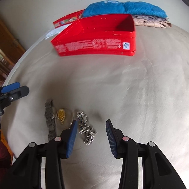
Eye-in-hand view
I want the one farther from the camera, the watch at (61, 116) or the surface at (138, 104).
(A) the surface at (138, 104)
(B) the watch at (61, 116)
B
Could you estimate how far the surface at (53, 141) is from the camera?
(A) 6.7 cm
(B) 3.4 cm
A
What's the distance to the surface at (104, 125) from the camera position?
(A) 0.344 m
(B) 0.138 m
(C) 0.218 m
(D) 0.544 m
B
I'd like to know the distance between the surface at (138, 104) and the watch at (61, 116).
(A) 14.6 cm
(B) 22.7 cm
A
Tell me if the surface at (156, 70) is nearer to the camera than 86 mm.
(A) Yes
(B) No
B
